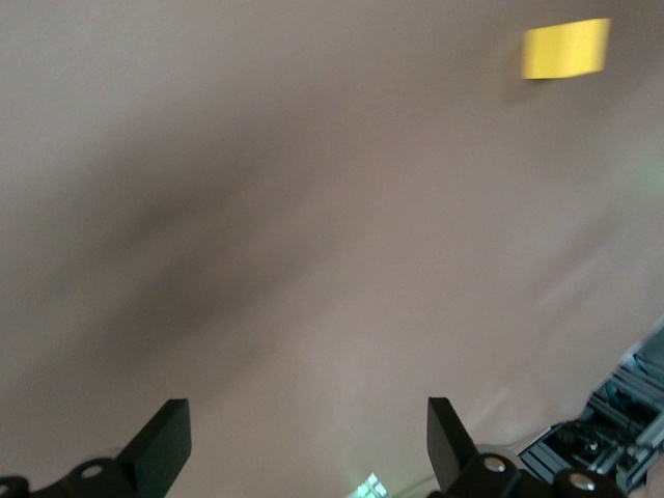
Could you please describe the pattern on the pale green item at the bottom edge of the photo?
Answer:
It has bright, pale squares separated by darker lines, like a small grid.
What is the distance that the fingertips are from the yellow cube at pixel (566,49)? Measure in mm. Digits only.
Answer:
427
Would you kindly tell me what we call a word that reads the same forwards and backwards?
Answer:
A word that reads the same in both directions is called a palindrome.
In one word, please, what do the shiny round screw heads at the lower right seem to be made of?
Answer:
Metal.
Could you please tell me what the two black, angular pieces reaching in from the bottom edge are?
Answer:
They are the fingers of the gripper that the camera is mounted on.
